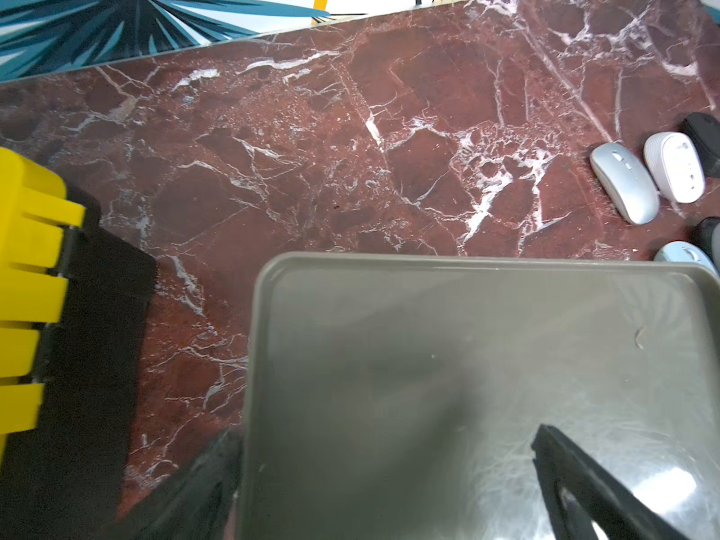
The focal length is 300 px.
Estimate how far from the lens pixel (555, 125) is. I need it in mm.

397 mm.

How far off is pixel (376, 138) from whoever took this picture? I need it in mm.

377 mm.

Is pixel (645, 329) more remote from the camera than pixel (713, 134)? (yes/no)

No.

Any idea how far pixel (713, 134) is from pixel (555, 125)? I need it in mm.

226 mm.

Give an estimate of the distance between pixel (645, 329) and pixel (376, 138). I need it in mm.

328 mm.

Tell me the distance from the camera to pixel (423, 235). I need it in mm.

351 mm.

Work out whether pixel (619, 398) or pixel (96, 514) is the more distant one.

Pixel (96, 514).

